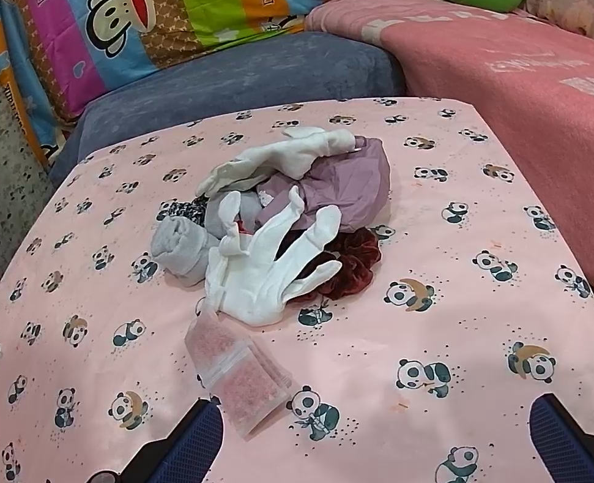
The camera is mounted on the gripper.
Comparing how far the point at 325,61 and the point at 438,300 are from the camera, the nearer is the point at 438,300.
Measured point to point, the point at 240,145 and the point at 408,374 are 35.5cm apart.
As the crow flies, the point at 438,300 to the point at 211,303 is 16.4cm.
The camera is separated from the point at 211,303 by 26.6cm.
